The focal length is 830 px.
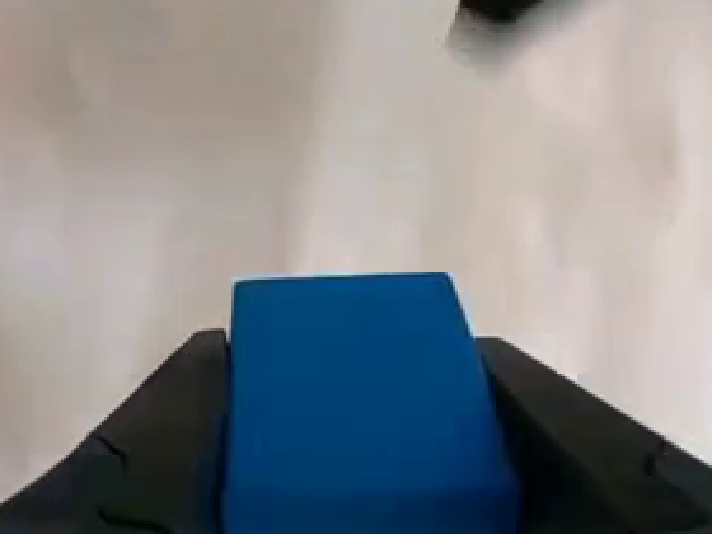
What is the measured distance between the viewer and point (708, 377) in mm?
388

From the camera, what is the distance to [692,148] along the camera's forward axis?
390 mm

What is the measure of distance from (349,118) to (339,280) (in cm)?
18.9

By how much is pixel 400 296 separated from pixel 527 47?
25.8 cm

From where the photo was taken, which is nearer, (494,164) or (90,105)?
(90,105)

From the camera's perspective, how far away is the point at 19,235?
22.3 centimetres

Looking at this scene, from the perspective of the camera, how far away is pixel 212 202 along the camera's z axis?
25.7 cm

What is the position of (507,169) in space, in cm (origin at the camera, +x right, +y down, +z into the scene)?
(5.8, -3.9, 32.6)

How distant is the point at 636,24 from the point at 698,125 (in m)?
0.058

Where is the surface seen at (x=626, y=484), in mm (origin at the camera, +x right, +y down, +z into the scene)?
(22, 18, 70)

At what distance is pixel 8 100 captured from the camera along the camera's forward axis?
0.223 metres

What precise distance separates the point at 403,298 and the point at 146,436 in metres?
0.040

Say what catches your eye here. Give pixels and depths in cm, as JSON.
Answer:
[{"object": "blue rectangular wooden block", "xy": [364, 410], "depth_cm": 8.7}]

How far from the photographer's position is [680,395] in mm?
377

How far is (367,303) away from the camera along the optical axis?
4.00 inches

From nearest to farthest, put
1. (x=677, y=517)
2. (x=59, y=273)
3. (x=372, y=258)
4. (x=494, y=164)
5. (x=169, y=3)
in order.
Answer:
(x=677, y=517)
(x=59, y=273)
(x=169, y=3)
(x=372, y=258)
(x=494, y=164)

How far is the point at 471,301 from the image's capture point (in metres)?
0.314

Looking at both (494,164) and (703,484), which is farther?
(494,164)
